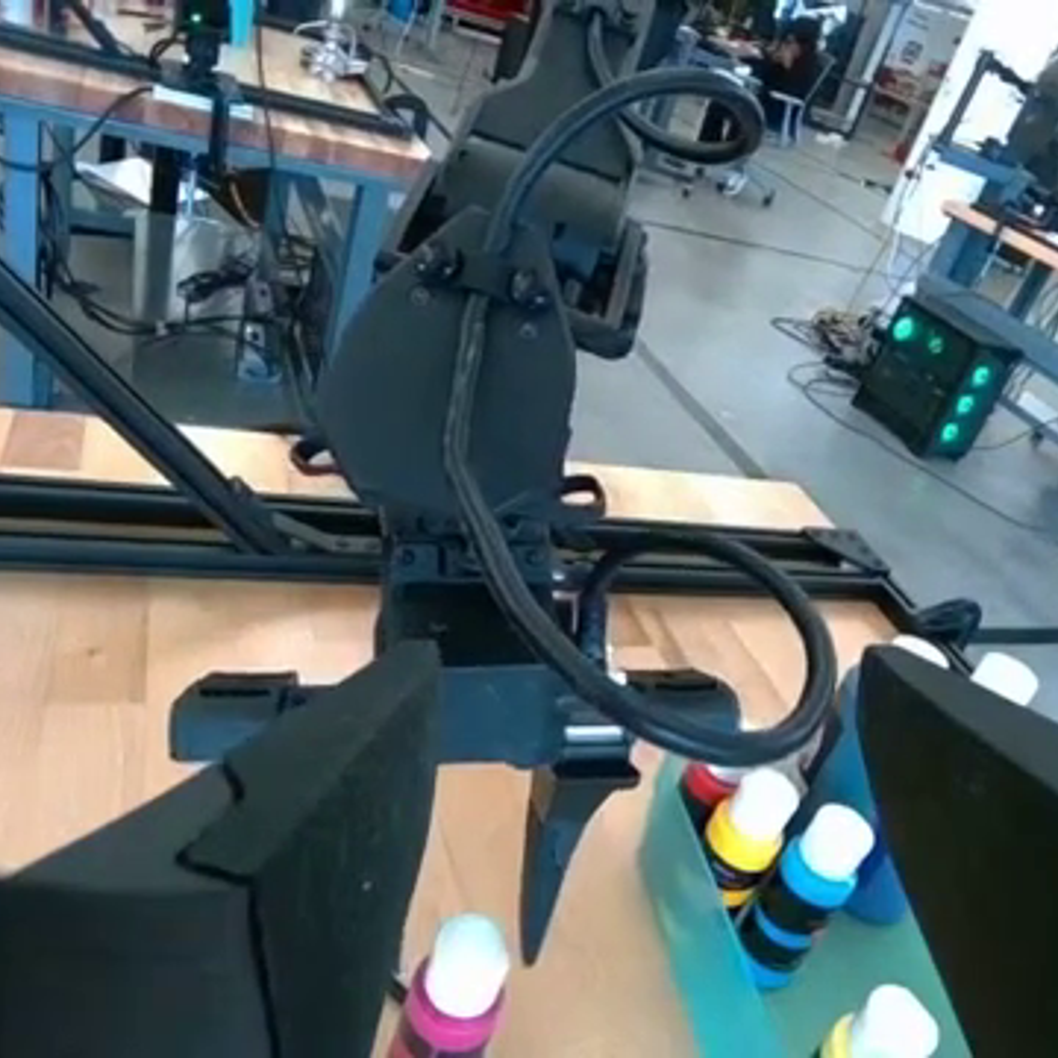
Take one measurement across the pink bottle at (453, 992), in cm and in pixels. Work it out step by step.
Physical size ≈ 3.0 cm
Endpoints: (416, 980), (499, 1009)
Apparent size = √((499 - 416)² + (1009 - 980)²) = 88 px
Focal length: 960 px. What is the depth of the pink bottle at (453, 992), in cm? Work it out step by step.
Distance from the camera = focal length · physical size / apparent size = 960 · 3.0 / 88 = 32.7 cm
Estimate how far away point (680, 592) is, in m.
0.74
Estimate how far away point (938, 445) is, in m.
3.56
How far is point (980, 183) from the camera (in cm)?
398.1
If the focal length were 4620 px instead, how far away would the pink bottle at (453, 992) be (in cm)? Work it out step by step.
Distance from the camera = focal length · physical size / apparent size = 4620 · 3.0 / 88 = 157.5 cm
